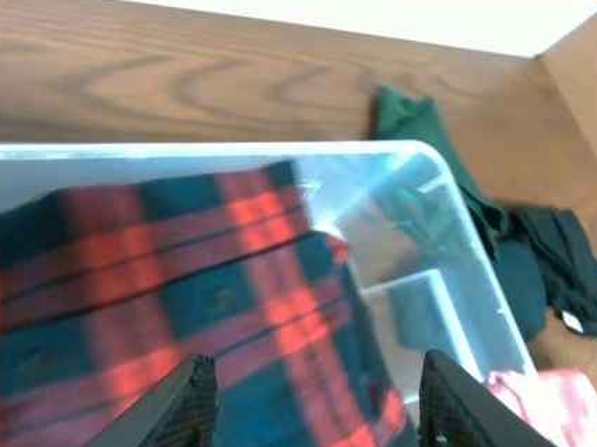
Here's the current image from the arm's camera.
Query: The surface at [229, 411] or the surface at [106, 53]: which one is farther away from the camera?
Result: The surface at [106, 53]
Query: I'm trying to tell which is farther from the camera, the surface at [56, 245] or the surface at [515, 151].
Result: The surface at [515, 151]
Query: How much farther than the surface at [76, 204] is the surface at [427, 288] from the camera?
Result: About 6.0 inches
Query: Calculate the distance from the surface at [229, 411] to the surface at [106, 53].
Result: About 13.2 inches
